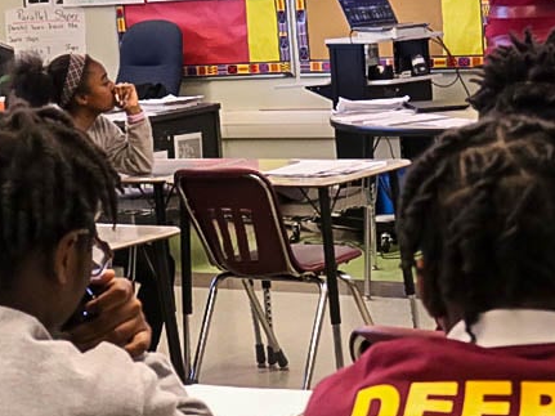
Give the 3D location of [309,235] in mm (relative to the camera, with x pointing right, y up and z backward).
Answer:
(157, -131, -7472)

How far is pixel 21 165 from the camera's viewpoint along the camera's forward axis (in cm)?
176

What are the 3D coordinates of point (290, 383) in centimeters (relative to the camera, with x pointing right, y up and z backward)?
(4, -57, -499)

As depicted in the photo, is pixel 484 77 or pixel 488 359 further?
pixel 484 77

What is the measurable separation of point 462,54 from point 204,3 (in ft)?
5.35

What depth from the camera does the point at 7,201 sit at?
5.70 ft

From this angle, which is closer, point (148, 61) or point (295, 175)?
point (295, 175)

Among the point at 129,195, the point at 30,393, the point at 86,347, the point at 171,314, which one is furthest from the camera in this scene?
the point at 129,195

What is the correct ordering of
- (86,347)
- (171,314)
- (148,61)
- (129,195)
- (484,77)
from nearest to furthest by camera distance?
(86,347) → (484,77) → (171,314) → (129,195) → (148,61)

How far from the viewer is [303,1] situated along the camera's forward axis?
801cm

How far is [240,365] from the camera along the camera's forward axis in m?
5.35

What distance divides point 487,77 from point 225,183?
6.17 feet

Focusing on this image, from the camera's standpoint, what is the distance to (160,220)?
539 centimetres

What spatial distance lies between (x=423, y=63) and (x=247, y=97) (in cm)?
152

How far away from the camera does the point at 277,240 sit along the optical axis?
449 centimetres

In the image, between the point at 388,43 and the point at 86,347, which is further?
the point at 388,43

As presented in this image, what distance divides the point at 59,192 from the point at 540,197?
2.06ft

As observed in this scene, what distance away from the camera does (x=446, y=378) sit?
134cm

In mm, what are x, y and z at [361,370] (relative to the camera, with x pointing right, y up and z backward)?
(78, -151, -1426)

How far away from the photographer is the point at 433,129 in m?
5.34

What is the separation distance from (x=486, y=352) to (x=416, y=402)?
8cm

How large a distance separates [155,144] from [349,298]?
136 cm

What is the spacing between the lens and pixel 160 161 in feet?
18.4
